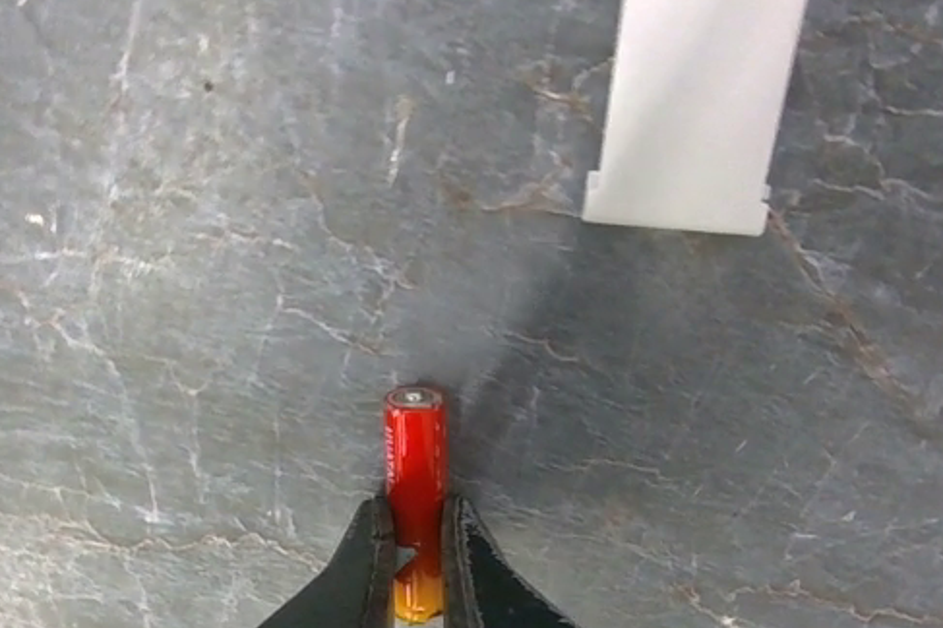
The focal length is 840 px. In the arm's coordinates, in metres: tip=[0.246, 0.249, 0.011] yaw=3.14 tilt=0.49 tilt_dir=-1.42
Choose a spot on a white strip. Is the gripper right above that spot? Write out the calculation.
White strip: at (709, 0)
Spot straight below the gripper: (423, 506)
Error right in the picture ~ 0.040 m
Error up in the picture ~ 0.082 m
Picture right, in the arm's axes = (cos(yaw), sin(yaw)) = (cos(3.14), sin(3.14)) = (-1.000, 0.002)
Picture up, in the arm's axes = (-sin(yaw), cos(yaw)) = (-0.002, -1.000)
Move = error right * picture right + error up * picture up = 0.040 * (-1.000, 0.002) + 0.082 * (-0.002, -1.000) = (-0.040, -0.082) m
New position = tip + move = (0.246, 0.249) + (-0.040, -0.082) = (0.206, 0.167) m
Length of the move = sqrt((-0.040)**2 + (-0.082)**2) = 0.091 m
Lined up (within 0.02 m)? 0.091 >= 0.02, so no
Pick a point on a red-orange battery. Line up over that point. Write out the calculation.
Red-orange battery: at (413, 406)
Spot straight below the gripper: (423, 506)
Error right in the picture ~ -0.001 m
Error up in the picture ~ 0.022 m
Picture right, in the arm's axes = (cos(yaw), sin(yaw)) = (cos(3.14), sin(3.14)) = (-1.000, 0.002)
Picture up, in the arm's axes = (-sin(yaw), cos(yaw)) = (-0.002, -1.000)
Move = error right * picture right + error up * picture up = -0.001 * (-1.000, 0.002) + 0.022 * (-0.002, -1.000) = (0.001, -0.022) m
New position = tip + move = (0.246, 0.249) + (0.001, -0.022) = (0.247, 0.227) m
Length of the move = sqrt(0.001**2 + (-0.022)**2) = 0.022 m
Lined up before the move (within 0.02 m)? 0.022 >= 0.02, so no
